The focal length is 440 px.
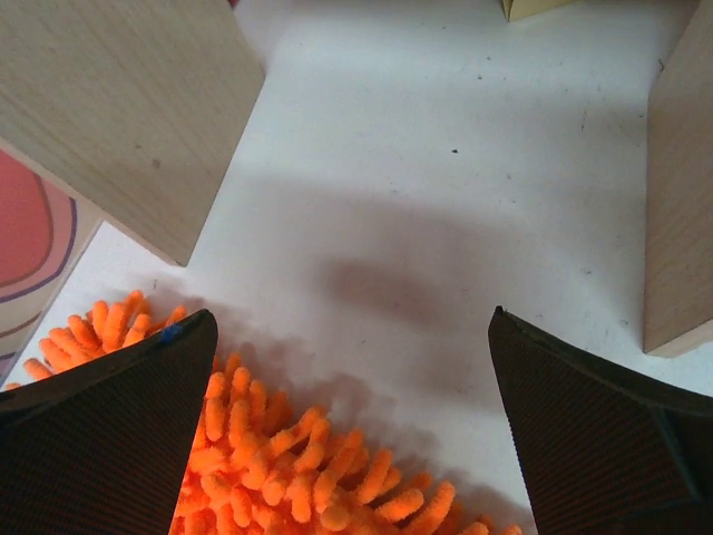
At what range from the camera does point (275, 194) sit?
0.878 ft

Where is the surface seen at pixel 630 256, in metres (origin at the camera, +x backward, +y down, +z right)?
(-0.211, -0.005, 0.133)

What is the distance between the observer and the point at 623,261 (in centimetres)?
21.0

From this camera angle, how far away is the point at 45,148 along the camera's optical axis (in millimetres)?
167

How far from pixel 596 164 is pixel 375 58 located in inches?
6.19

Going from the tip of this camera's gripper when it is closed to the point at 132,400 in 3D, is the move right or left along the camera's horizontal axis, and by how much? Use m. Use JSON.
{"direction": "left", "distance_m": 0.046}

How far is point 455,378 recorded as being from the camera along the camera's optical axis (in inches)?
8.06

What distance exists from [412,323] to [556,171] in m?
0.115

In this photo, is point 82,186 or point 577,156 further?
point 577,156

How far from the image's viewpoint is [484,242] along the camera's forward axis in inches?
9.00

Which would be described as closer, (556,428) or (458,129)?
(556,428)

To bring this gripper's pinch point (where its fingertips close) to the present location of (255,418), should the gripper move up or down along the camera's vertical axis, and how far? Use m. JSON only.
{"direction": "down", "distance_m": 0.045}

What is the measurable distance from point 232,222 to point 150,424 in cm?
17.8

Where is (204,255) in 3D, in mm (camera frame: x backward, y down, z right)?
(-260, -7, -91)

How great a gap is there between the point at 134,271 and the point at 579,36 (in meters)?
0.311

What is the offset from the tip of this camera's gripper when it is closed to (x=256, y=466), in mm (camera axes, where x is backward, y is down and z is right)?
(-15, 57, -36)

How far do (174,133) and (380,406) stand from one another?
177mm

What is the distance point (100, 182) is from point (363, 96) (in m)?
0.167

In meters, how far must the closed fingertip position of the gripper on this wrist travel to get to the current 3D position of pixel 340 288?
0.085

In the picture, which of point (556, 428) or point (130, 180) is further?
point (130, 180)

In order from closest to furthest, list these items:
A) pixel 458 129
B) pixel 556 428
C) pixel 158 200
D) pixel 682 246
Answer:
pixel 556 428 → pixel 682 246 → pixel 158 200 → pixel 458 129

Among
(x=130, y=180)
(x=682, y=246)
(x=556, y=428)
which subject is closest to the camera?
(x=556, y=428)

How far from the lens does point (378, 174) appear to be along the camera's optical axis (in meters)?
0.258

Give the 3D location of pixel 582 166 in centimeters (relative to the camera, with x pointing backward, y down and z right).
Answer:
(-23.4, -5.4, 12.2)

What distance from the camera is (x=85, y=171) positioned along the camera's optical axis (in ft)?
0.608

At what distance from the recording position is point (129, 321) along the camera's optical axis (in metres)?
0.220

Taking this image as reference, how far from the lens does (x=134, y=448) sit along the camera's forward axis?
0.094 meters
